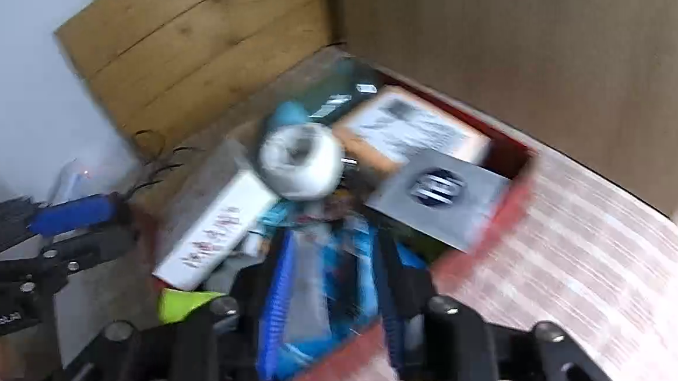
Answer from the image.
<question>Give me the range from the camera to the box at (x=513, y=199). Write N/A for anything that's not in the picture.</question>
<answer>9.6 inches</answer>
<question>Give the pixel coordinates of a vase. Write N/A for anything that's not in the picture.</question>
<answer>N/A</answer>
